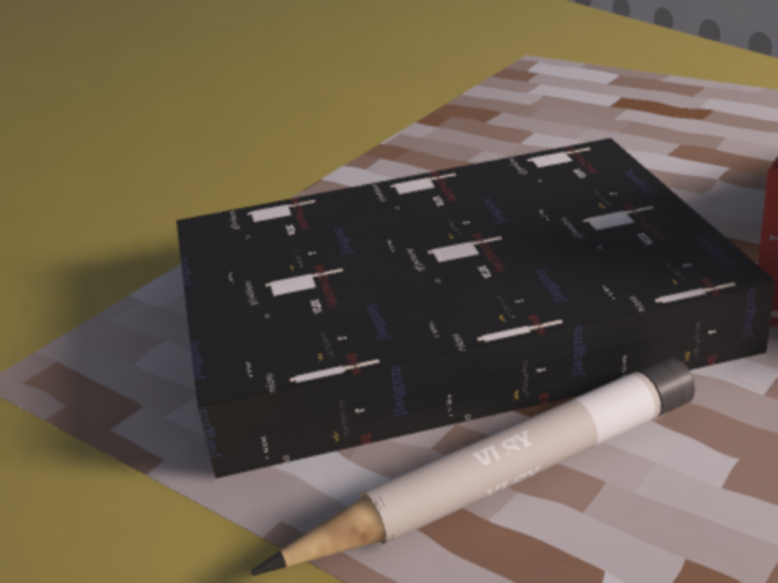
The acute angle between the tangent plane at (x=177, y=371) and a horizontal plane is 0 degrees.
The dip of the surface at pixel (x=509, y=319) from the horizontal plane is 0 degrees.
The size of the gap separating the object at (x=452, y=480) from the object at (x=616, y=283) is 0.5 centimetres.
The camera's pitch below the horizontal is 31 degrees.
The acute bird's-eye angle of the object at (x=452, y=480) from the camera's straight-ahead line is 65 degrees.
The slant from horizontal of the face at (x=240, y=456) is 90 degrees.
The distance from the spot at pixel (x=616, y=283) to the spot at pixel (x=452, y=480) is 9.6 centimetres.
